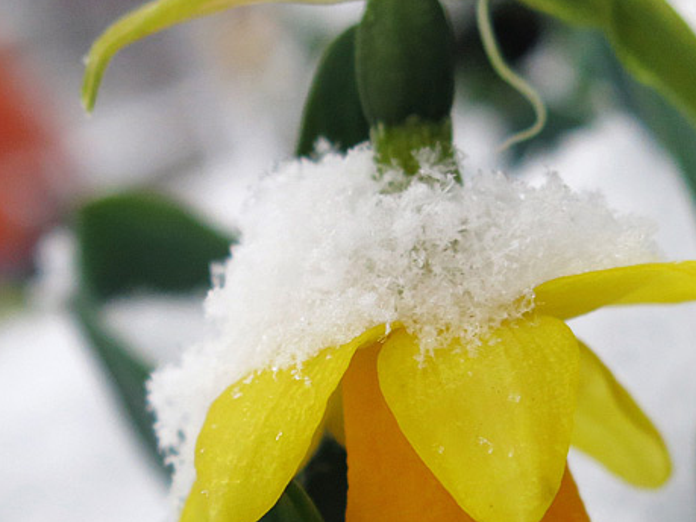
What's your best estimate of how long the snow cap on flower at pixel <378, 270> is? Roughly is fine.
41 mm
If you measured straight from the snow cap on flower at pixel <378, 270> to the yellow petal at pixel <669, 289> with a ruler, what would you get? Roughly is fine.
24 mm
